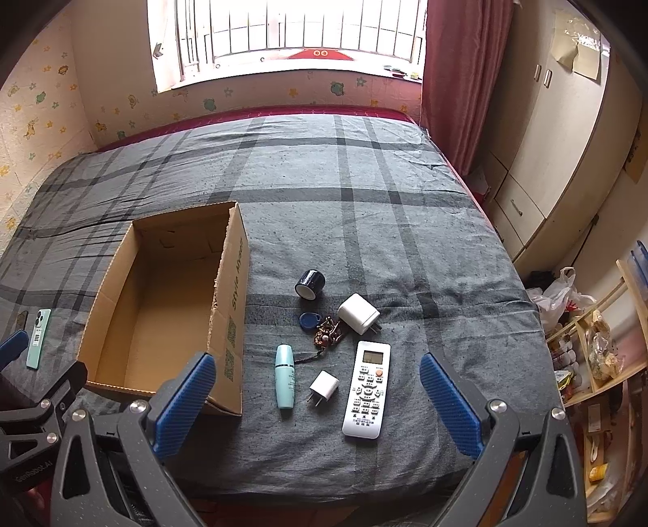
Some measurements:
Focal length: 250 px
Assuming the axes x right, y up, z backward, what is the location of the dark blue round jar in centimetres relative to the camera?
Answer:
(-1.6, -0.4, -37.3)
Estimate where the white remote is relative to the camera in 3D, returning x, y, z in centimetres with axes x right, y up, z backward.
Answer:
(6.2, -13.7, -29.5)
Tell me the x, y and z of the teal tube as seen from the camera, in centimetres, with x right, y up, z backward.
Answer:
(-4.4, -12.0, -30.1)
